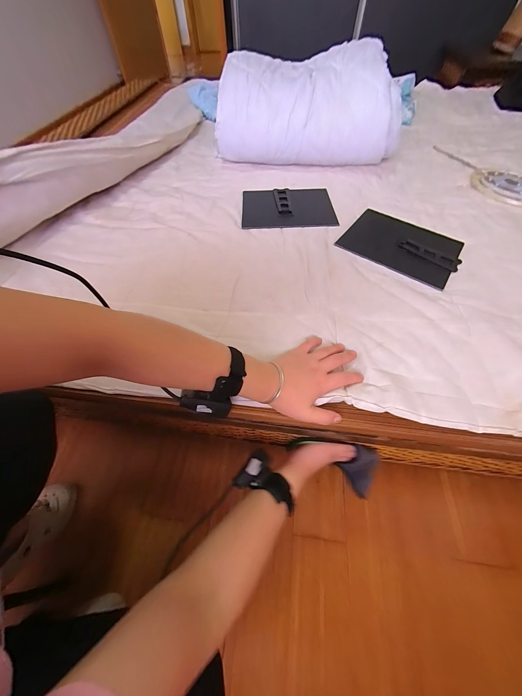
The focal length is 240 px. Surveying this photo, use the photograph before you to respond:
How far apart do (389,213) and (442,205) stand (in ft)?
0.55

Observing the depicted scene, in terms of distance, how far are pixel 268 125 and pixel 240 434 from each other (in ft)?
2.69

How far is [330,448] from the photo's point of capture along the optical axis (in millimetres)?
424

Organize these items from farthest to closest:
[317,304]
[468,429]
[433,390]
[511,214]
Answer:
[511,214] > [317,304] > [433,390] > [468,429]

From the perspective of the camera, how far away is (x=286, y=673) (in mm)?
477

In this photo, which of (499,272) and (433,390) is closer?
(433,390)

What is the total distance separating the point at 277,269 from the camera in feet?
1.72

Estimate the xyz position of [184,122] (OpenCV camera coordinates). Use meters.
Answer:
(-0.286, -0.850, 0.913)

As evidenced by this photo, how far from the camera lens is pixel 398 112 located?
2.205 ft

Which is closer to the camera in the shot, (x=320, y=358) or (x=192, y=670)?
(x=192, y=670)

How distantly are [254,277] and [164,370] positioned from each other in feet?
1.07

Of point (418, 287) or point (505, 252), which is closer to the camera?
point (418, 287)

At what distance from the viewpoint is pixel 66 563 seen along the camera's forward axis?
20.57 inches

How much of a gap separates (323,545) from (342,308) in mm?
545

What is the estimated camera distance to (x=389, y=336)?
41.6cm

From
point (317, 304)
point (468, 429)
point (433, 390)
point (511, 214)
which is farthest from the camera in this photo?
point (511, 214)

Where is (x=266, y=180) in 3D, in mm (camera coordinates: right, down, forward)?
(15, -501, 726)

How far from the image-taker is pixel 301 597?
0.54 meters

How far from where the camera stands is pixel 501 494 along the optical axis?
81.7 cm

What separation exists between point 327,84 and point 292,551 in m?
1.20

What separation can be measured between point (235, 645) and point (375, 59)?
143.1 centimetres

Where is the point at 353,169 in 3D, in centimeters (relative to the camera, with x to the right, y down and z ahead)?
(28.8, -55.8, 75.6)

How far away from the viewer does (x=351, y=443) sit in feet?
1.38
